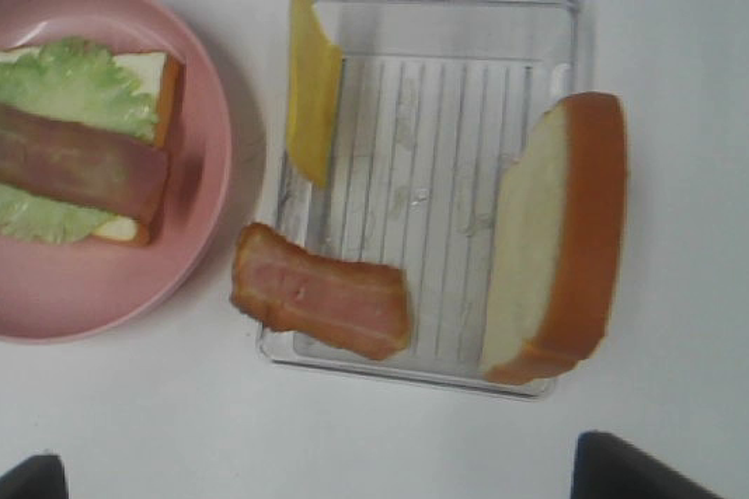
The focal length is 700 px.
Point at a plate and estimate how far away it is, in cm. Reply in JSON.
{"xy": [17, 290], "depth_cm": 39.7}
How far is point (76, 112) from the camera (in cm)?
38.4
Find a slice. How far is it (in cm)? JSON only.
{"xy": [563, 195], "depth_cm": 22.5}
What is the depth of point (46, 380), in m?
0.394
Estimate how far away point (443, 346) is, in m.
0.360
